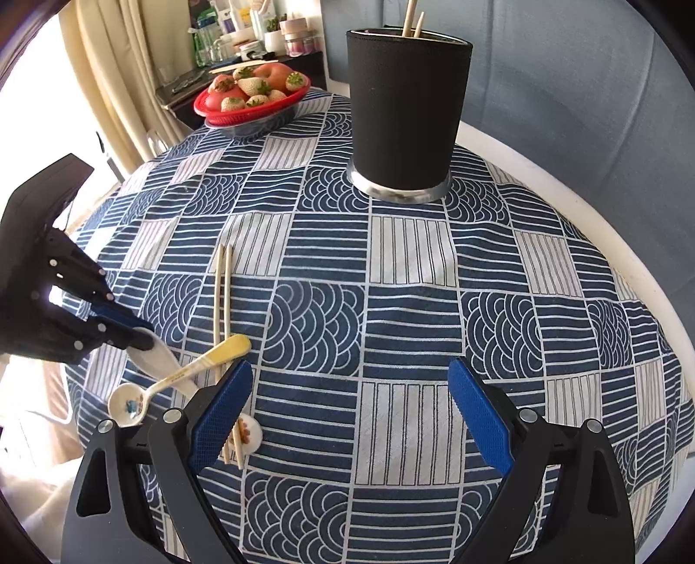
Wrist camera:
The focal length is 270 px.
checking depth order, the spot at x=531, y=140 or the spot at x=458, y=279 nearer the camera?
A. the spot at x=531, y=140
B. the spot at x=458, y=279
B.
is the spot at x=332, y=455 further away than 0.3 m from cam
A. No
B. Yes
A.
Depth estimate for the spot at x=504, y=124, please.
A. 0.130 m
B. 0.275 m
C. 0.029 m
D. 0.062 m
B.
